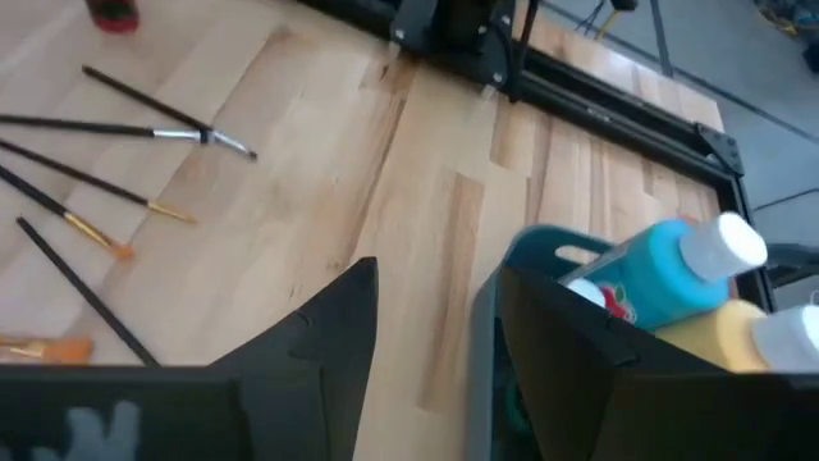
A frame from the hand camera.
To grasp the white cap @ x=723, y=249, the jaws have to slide right.
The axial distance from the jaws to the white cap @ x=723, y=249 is 3.0 inches.
